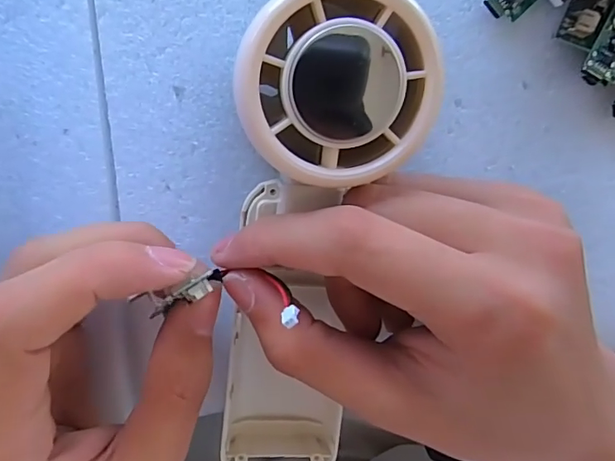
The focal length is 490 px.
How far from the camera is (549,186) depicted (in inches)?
7.86

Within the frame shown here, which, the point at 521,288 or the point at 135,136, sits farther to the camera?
the point at 135,136

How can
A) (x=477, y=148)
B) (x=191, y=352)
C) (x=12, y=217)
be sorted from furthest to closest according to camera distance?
(x=477, y=148) → (x=12, y=217) → (x=191, y=352)

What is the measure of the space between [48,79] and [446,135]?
0.15 metres

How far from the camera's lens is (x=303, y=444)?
194 millimetres

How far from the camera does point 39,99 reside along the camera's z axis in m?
0.16

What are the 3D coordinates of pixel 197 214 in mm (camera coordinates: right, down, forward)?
(-41, -6, 177)

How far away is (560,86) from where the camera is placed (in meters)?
0.20

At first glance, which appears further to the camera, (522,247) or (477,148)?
(477,148)

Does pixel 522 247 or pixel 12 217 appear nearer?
pixel 522 247

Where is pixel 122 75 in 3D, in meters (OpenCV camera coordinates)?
(-0.066, -0.055, 0.166)

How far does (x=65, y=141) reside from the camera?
0.17 metres

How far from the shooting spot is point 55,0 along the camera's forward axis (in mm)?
159

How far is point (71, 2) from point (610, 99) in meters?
0.20

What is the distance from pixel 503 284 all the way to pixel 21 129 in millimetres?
161

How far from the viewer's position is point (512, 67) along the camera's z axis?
7.48 inches

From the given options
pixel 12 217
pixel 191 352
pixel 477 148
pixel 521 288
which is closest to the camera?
pixel 521 288

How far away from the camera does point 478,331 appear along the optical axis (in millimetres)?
123

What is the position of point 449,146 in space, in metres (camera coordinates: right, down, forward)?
(0.053, -0.032, 0.191)

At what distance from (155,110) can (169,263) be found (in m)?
0.07

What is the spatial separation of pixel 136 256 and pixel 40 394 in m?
0.04

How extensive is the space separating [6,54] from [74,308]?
107 millimetres

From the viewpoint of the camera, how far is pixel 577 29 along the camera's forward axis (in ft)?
0.61
